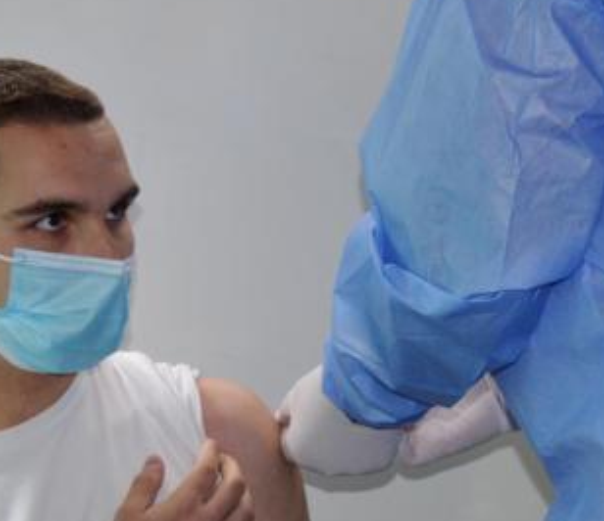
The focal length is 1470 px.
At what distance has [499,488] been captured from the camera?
112 inches

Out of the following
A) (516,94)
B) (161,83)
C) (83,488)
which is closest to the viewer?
(516,94)

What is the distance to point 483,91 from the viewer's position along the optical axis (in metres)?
1.23

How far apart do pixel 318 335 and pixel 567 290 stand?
1.42 m

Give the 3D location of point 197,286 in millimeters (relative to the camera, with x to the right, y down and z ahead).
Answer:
(-184, 46, 2585)

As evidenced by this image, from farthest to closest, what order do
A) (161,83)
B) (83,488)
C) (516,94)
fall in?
1. (161,83)
2. (83,488)
3. (516,94)

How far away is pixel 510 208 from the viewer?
1221mm

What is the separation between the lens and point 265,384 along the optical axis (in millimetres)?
2638

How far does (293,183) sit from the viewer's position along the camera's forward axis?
2677 millimetres

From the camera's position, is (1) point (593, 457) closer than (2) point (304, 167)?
Yes

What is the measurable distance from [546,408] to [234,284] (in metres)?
1.35

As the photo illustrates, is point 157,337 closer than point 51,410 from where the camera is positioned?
No

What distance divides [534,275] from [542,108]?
14 centimetres

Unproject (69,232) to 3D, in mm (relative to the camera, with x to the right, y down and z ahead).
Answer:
(-289, -35, 1833)

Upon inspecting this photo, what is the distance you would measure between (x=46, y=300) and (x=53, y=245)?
0.24ft

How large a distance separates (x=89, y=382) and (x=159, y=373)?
0.33 feet

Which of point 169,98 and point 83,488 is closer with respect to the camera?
point 83,488

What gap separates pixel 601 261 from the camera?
1261 mm

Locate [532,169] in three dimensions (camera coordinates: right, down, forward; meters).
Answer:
(0.19, -0.08, 1.22)

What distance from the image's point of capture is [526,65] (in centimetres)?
122

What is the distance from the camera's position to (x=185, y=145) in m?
2.57

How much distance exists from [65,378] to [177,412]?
6.0 inches

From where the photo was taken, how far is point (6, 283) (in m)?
1.81
